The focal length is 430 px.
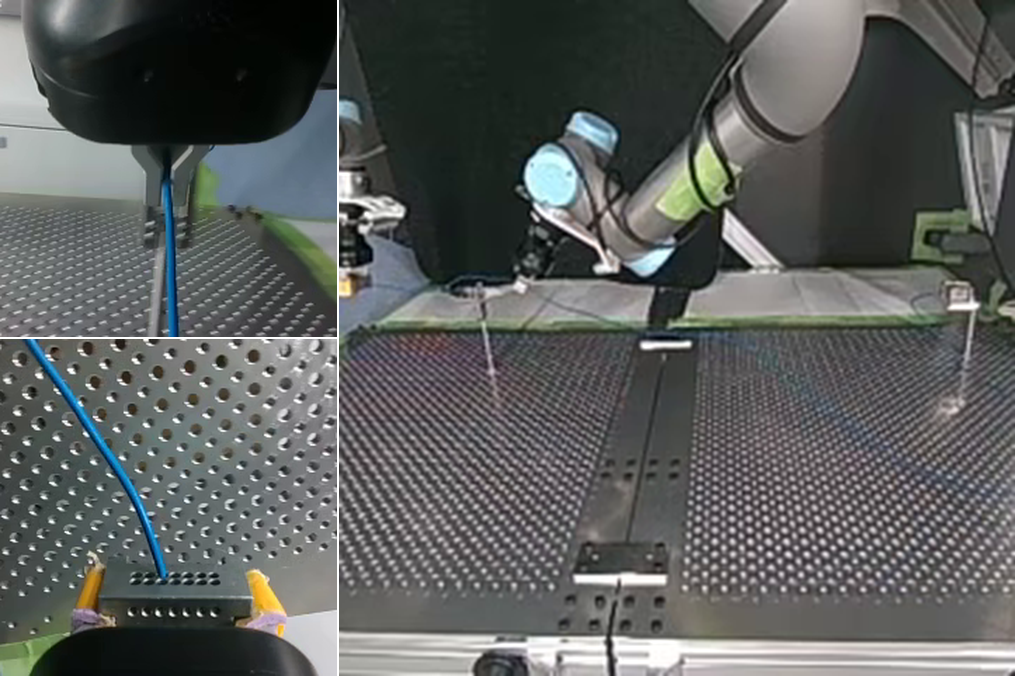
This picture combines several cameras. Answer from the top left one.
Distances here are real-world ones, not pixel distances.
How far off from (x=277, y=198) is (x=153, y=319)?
677 millimetres

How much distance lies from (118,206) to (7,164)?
543 millimetres

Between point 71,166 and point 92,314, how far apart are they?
2.494ft

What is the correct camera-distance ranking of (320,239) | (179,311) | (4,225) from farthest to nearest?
(320,239)
(4,225)
(179,311)

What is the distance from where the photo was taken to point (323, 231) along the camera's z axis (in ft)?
2.131

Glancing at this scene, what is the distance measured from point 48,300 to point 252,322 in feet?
0.593

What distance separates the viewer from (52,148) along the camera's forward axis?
1.063 meters

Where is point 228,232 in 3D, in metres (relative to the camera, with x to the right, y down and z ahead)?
(0.081, 0.087, 0.586)

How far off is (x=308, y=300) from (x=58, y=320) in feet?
0.802

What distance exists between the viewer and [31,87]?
4.120 feet

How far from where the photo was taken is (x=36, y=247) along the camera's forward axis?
462mm

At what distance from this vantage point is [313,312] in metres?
0.410

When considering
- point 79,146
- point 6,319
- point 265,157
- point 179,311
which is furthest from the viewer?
point 79,146

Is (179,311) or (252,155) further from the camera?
(252,155)

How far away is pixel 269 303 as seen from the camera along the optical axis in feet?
1.364

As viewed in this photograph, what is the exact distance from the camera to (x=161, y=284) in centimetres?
26.0

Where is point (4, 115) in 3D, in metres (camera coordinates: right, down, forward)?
(-0.419, -0.136, 1.070)

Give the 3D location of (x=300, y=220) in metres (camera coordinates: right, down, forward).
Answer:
(0.205, 0.081, 0.689)

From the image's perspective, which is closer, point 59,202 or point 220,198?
point 59,202

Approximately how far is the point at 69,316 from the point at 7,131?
0.787m

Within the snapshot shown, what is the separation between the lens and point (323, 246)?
0.586 meters

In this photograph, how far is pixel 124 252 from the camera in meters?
0.482

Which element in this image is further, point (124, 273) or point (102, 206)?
point (102, 206)
